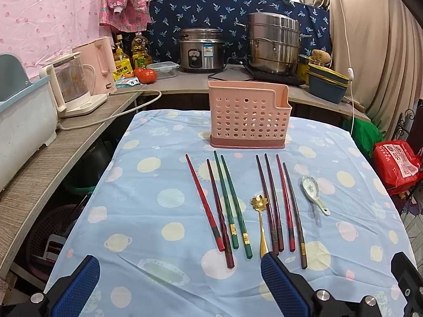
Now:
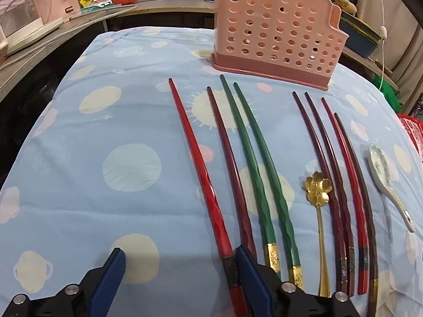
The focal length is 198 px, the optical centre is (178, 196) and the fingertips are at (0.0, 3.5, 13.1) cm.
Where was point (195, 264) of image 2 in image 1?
[201, 232]
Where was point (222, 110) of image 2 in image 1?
[213, 171]
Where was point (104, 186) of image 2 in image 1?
[158, 205]
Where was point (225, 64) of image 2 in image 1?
[217, 143]
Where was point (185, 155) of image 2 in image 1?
[195, 192]
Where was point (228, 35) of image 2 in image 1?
[217, 126]
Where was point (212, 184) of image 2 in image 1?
[208, 203]
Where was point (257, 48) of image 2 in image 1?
[234, 132]
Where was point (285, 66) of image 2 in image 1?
[251, 139]
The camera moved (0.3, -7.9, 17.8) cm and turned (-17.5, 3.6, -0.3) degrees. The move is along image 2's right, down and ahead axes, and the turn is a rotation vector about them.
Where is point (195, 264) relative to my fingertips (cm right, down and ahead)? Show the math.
Match in image 1: (201, 232)
Lens distortion: small
Corrected for the turn = (201, 232) rotated by (17.5, -3.6, 0.3) degrees = (188, 171)
Disparity in y = 171 - 264 = -93 px
Pixels from centre = 171 - 196 = -25 px
Depth = (focal length × move down - pixels from centre × move ahead) / disparity = (198 × (-7.9) - (-25) × 17.8) / (-93) = (-1564.2 - (-445)) / (-93) = -1119.2 / (-93) = 12.0 cm
Right of the camera ≈ 1.1 cm
Down from the camera ≈ 4.3 cm
From the fingertips = (right, down, depth) - fingertips = (1.1, 4.3, 12.0) - (0.0, 3.5, 13.1) = (1.1, 0.8, -1.1) cm
If I closed now, would that point be between the fingertips? yes
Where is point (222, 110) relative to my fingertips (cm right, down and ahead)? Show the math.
Match in image 1: (213, 171)
Lens distortion: too large to triangulate
Depth ≈ 17.8 cm
Right of the camera ≈ 4.3 cm
Down from the camera ≈ -8.4 cm
From the fingertips = (right, down, depth) - fingertips = (4.3, -8.4, 17.8) - (0.0, 3.5, 13.1) = (4.3, -11.9, 4.7) cm
If I closed now, would that point be between the fingertips? no
